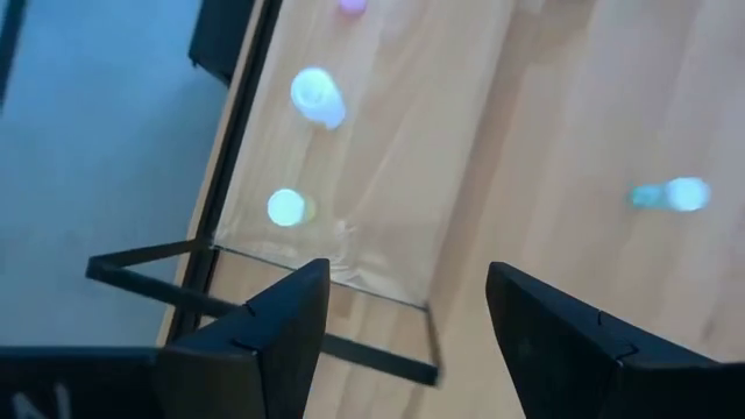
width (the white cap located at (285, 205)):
0.027 m
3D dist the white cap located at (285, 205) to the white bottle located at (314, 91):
0.085 m
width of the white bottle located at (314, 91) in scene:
0.033 m
